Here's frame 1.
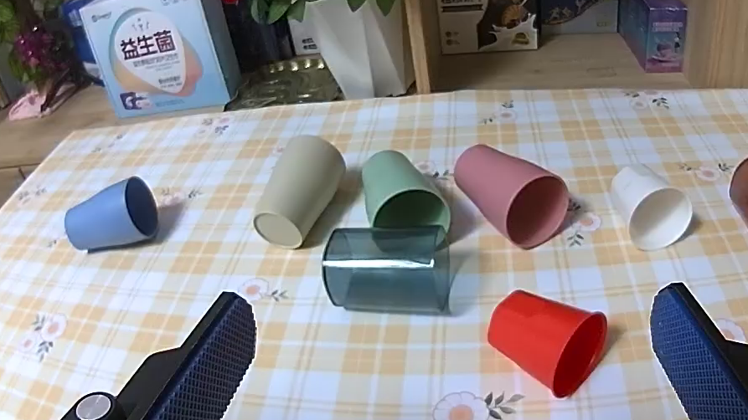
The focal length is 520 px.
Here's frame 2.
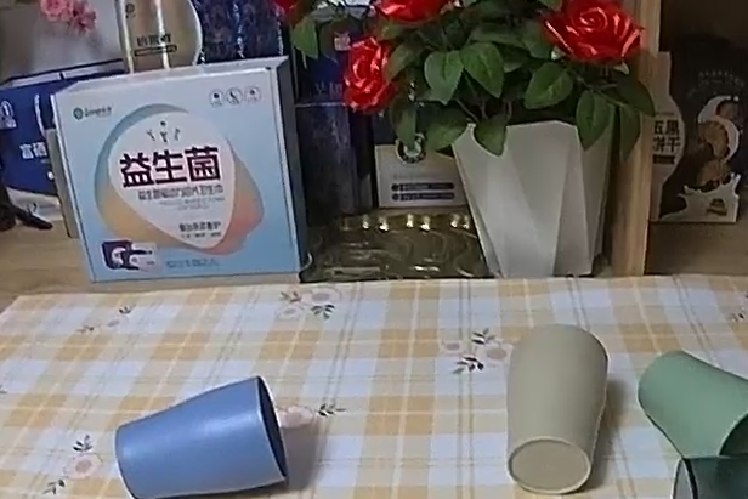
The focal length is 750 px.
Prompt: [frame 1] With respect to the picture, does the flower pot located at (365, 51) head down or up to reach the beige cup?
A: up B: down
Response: B

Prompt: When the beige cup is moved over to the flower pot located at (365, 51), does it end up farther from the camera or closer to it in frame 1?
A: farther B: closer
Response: A

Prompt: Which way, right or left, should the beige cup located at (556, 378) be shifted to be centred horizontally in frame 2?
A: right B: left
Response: B

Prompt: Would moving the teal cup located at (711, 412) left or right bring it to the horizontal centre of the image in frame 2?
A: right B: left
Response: B

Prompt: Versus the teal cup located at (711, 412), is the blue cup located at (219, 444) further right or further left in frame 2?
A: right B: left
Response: B

